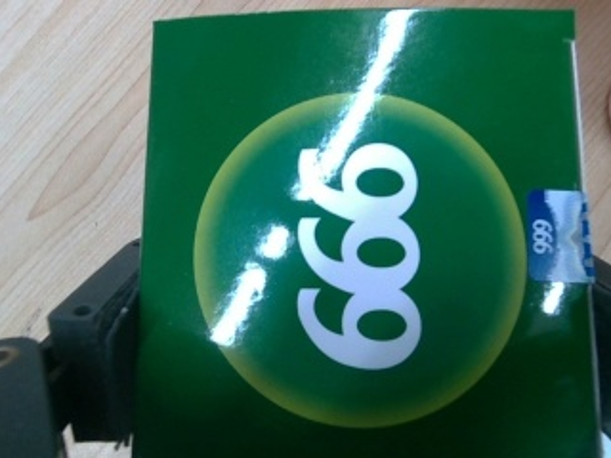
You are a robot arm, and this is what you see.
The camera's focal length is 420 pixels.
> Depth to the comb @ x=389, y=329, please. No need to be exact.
I can't spot any comb.
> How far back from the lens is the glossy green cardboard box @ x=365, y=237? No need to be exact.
60mm.
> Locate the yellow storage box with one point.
I don't see any yellow storage box in this image.
